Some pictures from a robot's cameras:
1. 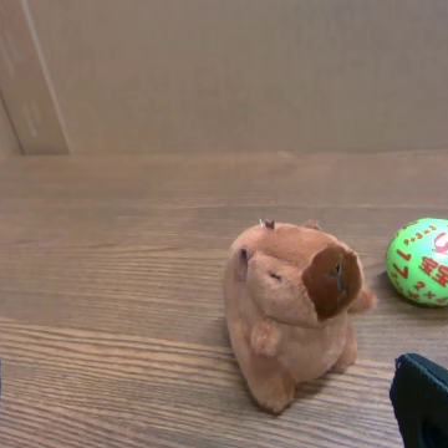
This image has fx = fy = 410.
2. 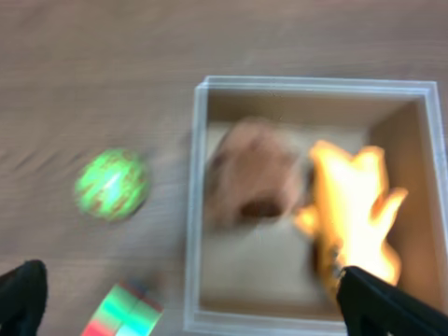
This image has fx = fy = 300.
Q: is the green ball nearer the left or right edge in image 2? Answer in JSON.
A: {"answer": "left"}
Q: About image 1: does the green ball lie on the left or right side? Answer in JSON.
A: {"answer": "right"}
